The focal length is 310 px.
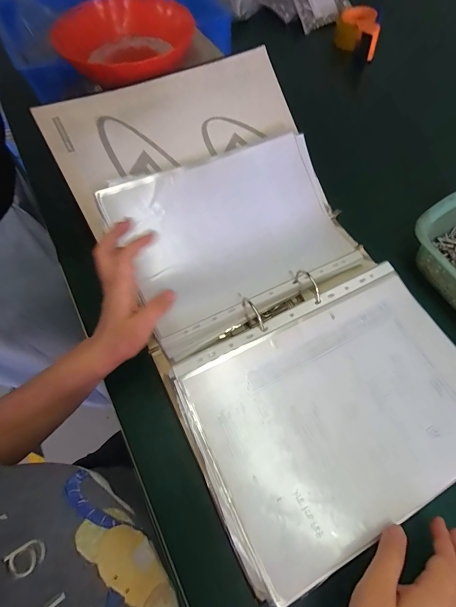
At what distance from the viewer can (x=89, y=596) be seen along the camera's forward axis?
0.661 ft

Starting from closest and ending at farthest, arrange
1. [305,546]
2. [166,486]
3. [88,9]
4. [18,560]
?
[18,560]
[305,546]
[166,486]
[88,9]

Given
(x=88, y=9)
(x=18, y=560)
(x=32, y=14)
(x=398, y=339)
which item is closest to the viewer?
(x=18, y=560)

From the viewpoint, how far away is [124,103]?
43.5cm

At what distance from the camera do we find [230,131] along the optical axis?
0.468 metres

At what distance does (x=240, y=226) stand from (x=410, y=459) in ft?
1.146

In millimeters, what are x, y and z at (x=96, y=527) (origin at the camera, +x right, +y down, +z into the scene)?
(-93, 161, 234)

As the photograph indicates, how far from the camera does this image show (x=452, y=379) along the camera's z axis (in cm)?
33.2

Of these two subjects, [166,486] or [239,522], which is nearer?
[239,522]

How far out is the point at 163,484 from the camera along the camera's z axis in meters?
0.411

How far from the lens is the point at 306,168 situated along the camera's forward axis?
1.484 ft

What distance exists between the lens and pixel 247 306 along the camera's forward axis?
1.313 feet

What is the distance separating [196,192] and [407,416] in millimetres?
380

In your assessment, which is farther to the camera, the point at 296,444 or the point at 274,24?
the point at 274,24

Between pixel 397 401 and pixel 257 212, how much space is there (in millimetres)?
304

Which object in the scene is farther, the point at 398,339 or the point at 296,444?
the point at 398,339

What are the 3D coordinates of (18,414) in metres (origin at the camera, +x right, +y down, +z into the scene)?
(-0.206, 0.111, 0.329)

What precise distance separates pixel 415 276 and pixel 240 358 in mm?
352

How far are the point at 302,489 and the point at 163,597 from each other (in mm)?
139

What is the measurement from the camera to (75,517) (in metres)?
0.231

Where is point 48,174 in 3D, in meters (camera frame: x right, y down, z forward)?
(-0.294, -0.214, 0.541)

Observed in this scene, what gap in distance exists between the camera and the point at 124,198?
419 mm

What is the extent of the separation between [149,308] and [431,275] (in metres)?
0.380
